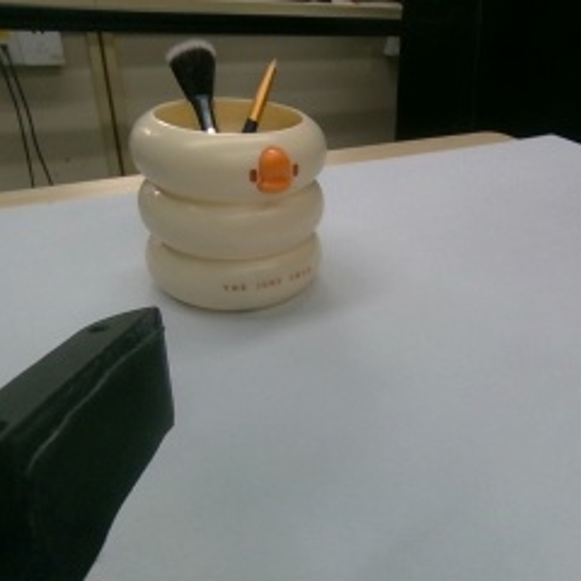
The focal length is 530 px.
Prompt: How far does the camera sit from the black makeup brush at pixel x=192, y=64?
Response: I'd say 289 millimetres.

